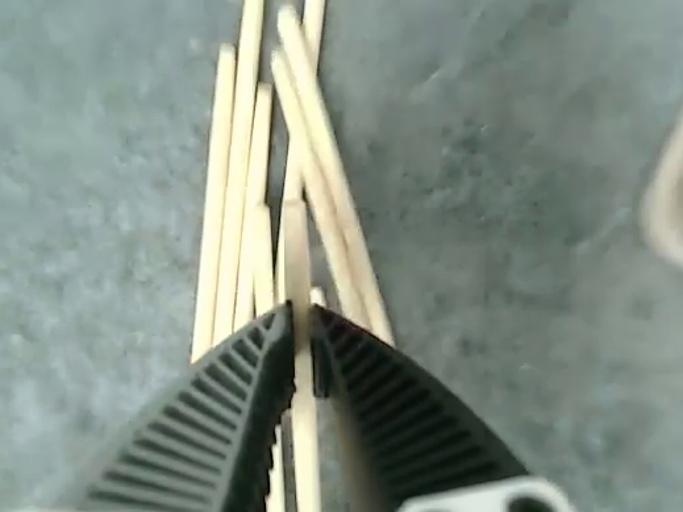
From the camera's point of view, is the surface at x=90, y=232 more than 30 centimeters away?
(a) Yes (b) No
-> b
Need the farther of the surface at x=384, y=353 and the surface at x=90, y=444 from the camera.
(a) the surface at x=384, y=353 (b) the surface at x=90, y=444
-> b
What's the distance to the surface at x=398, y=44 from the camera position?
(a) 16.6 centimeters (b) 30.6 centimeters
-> a
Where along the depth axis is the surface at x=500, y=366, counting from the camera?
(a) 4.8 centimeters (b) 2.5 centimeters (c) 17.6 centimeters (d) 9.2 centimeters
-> c
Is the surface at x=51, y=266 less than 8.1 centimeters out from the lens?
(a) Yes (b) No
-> b
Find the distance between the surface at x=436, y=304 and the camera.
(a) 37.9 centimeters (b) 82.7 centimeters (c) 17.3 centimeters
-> c
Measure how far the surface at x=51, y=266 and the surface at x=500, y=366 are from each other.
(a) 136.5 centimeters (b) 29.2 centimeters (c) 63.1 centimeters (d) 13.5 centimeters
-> d
